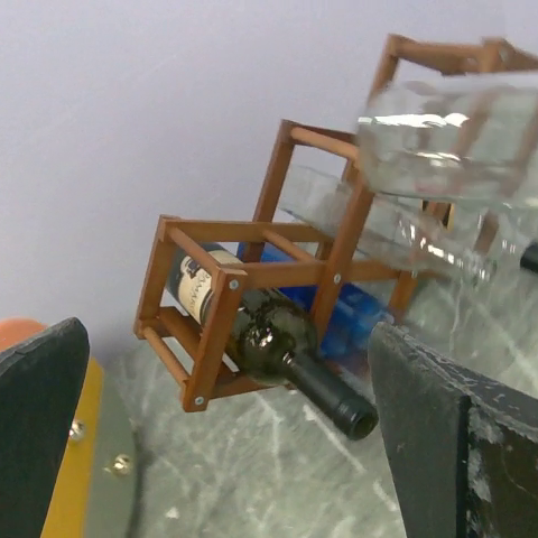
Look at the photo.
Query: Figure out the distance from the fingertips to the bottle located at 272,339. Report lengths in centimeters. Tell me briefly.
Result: Estimated at 23.9 centimetres.
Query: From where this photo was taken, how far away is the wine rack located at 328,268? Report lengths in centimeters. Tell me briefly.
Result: That's 41.6 centimetres.
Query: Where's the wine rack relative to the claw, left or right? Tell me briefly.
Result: That's right.
